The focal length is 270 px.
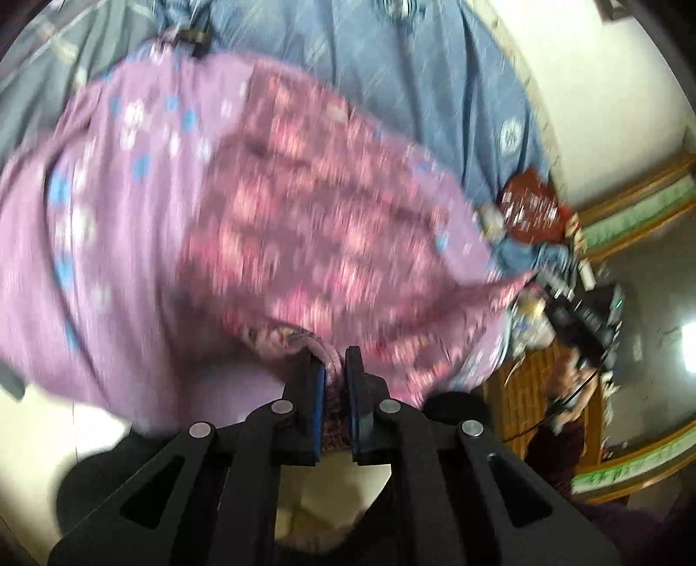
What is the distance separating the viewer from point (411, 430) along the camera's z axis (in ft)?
0.212

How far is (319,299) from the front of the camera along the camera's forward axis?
0.901 ft

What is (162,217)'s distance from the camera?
18.3cm

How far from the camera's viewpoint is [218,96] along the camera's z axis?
0.262 m

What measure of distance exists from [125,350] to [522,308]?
1012 mm

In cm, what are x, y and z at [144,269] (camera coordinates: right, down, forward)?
(-14.4, -1.2, 16.5)

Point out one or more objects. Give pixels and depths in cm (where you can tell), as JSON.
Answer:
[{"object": "shirt", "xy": [331, 227], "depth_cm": 30.3}, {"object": "blue quilt", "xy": [413, 79], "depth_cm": 44.5}, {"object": "purple sheet", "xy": [108, 217]}]

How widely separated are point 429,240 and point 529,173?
632mm

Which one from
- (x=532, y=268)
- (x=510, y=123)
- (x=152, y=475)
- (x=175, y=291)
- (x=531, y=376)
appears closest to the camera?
(x=152, y=475)

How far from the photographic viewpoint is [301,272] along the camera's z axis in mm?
266

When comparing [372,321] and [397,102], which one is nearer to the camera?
[372,321]

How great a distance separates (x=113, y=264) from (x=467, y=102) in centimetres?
76.8

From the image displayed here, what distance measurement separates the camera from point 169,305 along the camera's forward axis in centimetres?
17.5

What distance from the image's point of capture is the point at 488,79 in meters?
0.456

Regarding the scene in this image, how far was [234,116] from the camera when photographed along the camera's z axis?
0.269 metres

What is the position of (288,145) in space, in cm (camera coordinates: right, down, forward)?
(-5.6, -16.9, 29.0)

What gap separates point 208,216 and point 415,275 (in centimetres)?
31.4

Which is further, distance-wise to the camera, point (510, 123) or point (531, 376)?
point (531, 376)
